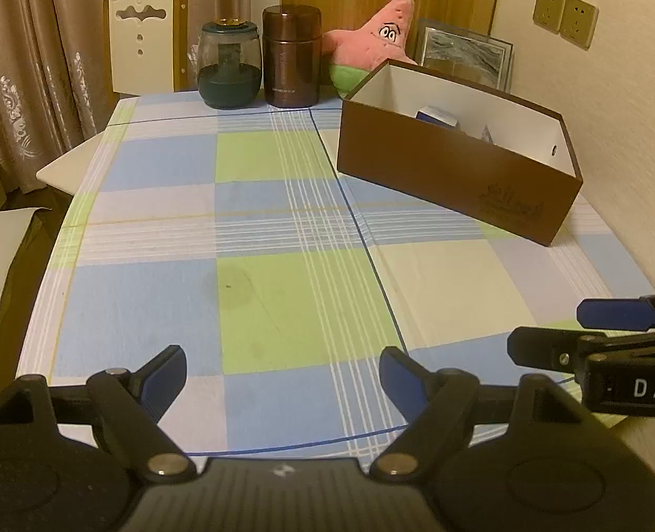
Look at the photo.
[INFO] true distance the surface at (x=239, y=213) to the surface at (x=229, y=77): 32.4 centimetres
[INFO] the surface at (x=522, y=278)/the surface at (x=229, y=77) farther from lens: the surface at (x=229, y=77)
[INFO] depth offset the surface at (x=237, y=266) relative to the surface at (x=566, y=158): -7.9 centimetres
